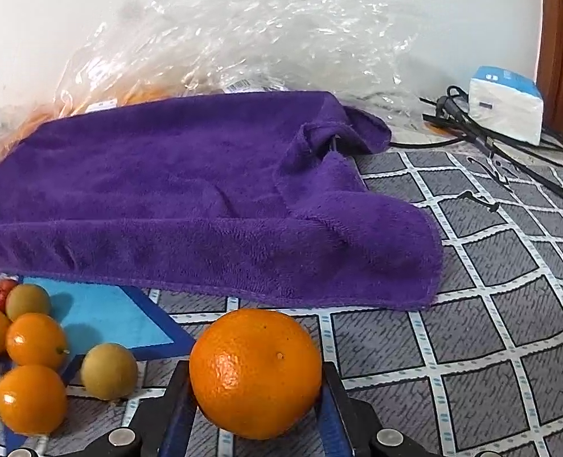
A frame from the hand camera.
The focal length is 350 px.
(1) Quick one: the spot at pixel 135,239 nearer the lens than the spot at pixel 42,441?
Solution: No
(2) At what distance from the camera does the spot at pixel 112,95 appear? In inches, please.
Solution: The z-distance from the camera to the spot at pixel 112,95 is 14.6 inches.
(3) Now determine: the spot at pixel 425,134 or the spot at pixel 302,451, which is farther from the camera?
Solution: Comparing the spot at pixel 302,451 and the spot at pixel 425,134, the more distant object is the spot at pixel 425,134.
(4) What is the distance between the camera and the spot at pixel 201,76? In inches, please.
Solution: The camera sees the spot at pixel 201,76 at a depth of 14.4 inches.
